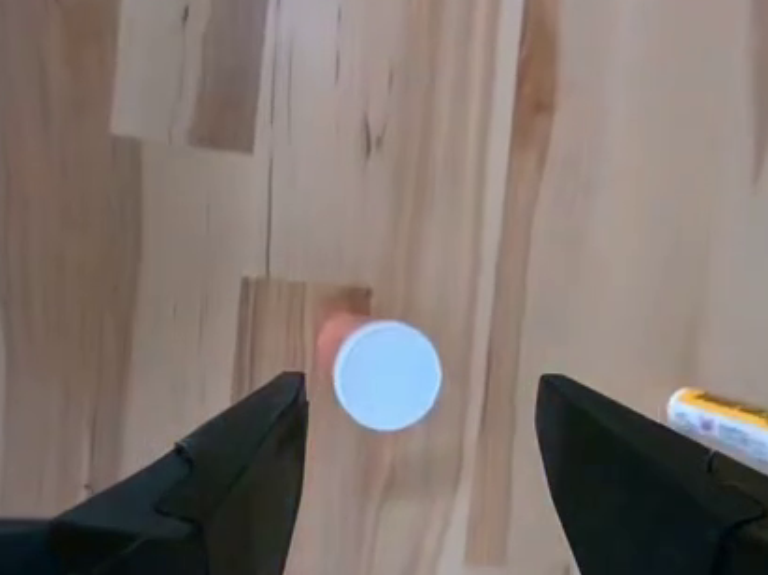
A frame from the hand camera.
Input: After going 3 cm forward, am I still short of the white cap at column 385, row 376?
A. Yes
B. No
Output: A.
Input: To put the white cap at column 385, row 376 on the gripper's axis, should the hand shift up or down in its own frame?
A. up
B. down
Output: B.
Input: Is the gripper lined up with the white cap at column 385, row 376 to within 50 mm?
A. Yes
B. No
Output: A.
